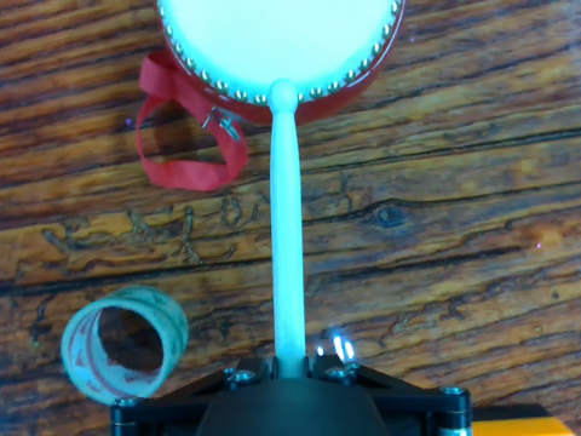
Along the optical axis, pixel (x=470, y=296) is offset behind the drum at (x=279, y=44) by 0.122 meters.
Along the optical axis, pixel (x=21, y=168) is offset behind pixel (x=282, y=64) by 0.127 meters.
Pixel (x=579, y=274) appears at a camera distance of 0.478 meters.
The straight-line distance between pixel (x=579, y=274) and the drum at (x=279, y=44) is 0.329 meters.
